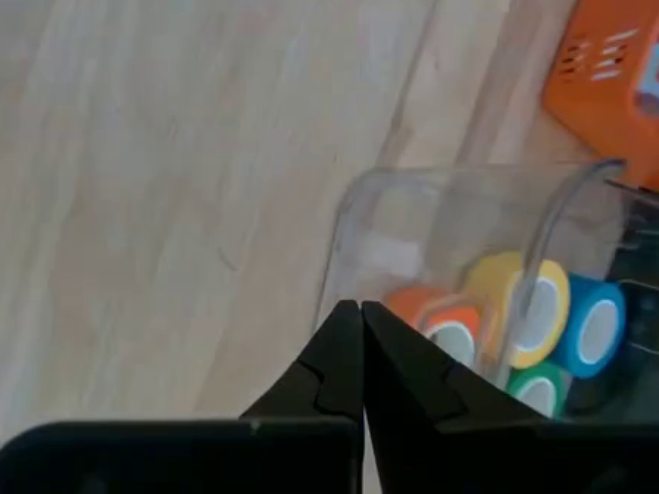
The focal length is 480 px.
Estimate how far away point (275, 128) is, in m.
0.197
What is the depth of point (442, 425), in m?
0.057
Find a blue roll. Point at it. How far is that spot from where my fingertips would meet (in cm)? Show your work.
Where the fingertips would meet: at (357, 317), depth ~ 11.0 cm
Blue roll: at (592, 338), depth ~ 30.0 cm
Forward = object depth - fingertip depth = 30.0 - 11.0 = 19.0 cm
Right of the fingertips ~ 16.7 cm
Down from the fingertips ~ 4.7 cm
Distance = sqrt(forward**2 + right**2 + down**2) = sqrt(19.0**2 + 16.7**2 + 4.7**2) = 25.7 cm
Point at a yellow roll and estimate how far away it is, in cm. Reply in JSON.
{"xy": [493, 275], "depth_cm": 26.1}
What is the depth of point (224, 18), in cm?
17.7
